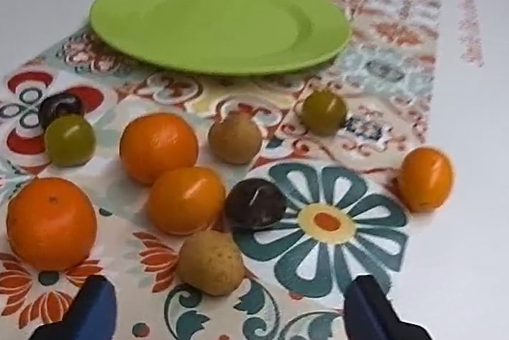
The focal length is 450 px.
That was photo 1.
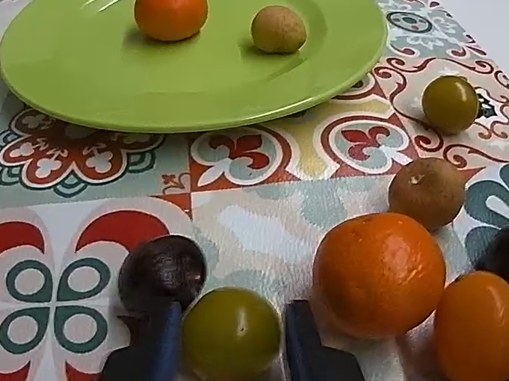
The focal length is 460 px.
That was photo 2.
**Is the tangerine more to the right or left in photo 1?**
Left.

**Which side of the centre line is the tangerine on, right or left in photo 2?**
Left.

